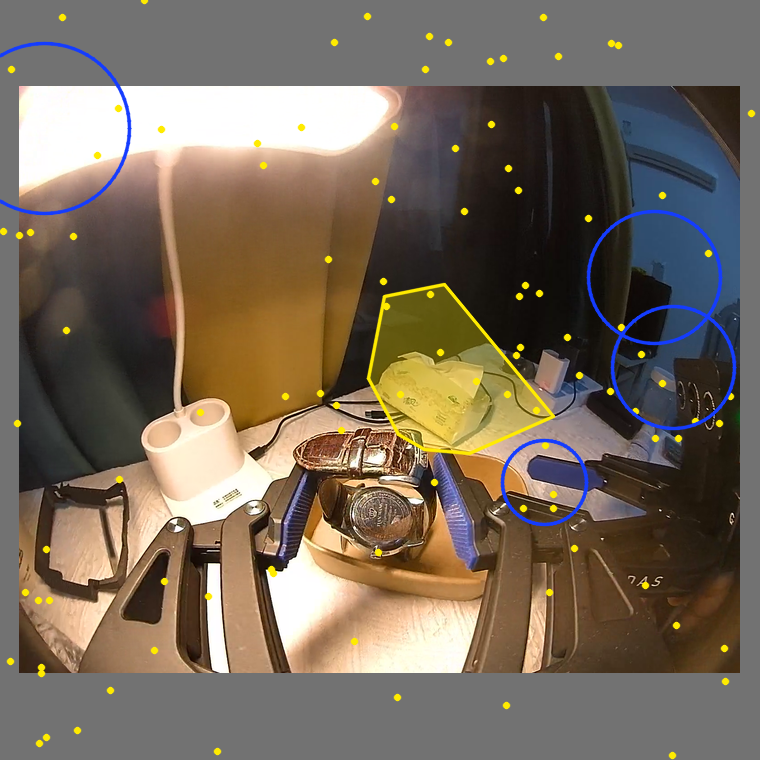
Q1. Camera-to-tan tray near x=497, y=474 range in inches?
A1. Maybe 8.1 inches.

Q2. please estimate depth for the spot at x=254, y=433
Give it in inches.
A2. Estimated at 11.8 inches.

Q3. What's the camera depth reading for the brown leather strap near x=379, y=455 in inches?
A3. 3.8 inches.

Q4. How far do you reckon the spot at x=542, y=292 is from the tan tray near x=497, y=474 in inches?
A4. Close to 35.4 inches.

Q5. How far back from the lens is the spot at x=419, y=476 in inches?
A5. Roughly 3.7 inches.

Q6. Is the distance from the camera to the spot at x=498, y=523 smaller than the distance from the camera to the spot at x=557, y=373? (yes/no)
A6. yes

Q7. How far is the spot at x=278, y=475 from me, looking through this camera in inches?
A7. Maybe 9.8 inches.

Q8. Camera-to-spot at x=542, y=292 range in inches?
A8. Around 33.0 inches.

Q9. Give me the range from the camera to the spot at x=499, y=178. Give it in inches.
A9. Its depth is about 25.5 inches.

